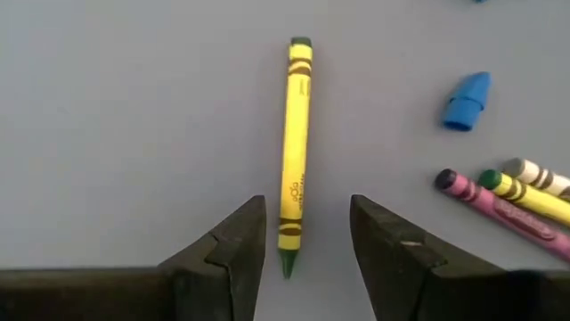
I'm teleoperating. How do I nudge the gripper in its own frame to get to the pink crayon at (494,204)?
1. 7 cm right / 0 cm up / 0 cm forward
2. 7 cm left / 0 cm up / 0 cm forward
1. 7 cm right / 0 cm up / 0 cm forward
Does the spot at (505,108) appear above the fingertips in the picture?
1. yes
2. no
1. yes
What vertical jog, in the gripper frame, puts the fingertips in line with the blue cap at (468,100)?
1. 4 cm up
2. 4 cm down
1. 4 cm up
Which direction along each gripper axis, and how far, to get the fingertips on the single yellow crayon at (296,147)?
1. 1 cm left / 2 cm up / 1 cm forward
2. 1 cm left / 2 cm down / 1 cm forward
1. 1 cm left / 2 cm up / 1 cm forward
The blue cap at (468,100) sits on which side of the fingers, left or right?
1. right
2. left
1. right
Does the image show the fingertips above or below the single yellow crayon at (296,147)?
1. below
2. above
1. below
